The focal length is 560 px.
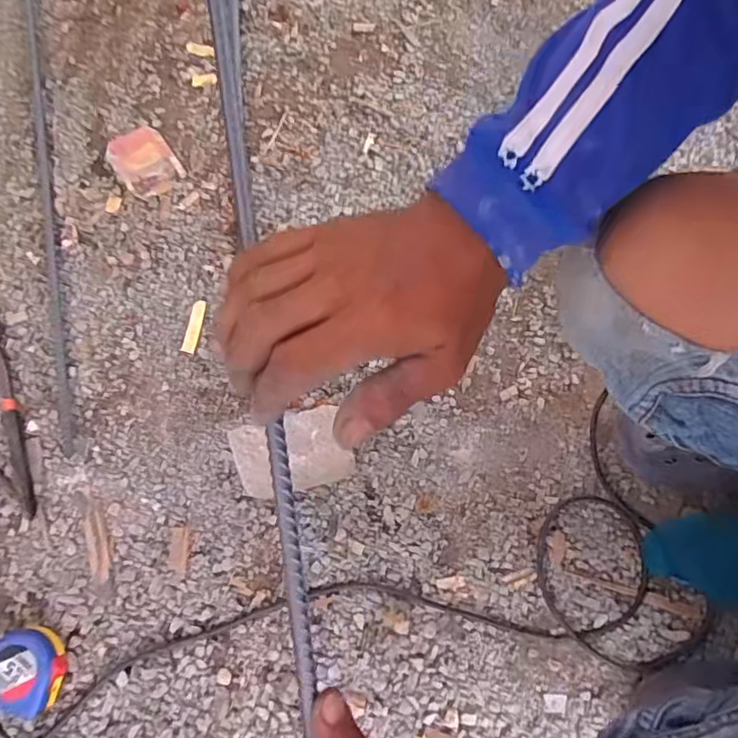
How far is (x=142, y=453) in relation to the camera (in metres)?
0.596

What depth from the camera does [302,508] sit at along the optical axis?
0.576 m

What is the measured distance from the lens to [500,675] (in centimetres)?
54.3

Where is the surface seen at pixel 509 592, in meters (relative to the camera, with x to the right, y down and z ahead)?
(0.139, 0.222, 0.557)

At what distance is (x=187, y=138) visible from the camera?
0.678 m

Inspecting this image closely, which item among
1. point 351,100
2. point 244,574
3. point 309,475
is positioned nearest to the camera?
point 309,475

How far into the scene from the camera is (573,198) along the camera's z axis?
0.868ft

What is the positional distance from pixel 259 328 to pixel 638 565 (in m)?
0.493

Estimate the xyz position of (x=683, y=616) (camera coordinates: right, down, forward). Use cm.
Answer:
(30.6, 24.1, 54.6)

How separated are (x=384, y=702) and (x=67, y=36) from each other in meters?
0.853

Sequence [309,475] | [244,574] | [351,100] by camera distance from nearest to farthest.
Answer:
[309,475] → [244,574] → [351,100]

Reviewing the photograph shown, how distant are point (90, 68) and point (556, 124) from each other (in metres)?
0.678

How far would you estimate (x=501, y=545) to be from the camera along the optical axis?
56.6 centimetres

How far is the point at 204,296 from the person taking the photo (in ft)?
2.082

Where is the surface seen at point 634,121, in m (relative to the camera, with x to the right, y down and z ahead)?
(0.124, -0.116, 0.262)

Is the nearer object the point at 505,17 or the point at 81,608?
the point at 81,608

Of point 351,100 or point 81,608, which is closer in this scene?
point 81,608

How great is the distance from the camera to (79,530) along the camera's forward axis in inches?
22.54

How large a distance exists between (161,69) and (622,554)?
0.767m

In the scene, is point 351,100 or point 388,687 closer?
point 388,687

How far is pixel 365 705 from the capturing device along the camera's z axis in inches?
21.01

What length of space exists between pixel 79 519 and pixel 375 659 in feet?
1.086

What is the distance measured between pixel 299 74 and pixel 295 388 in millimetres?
584
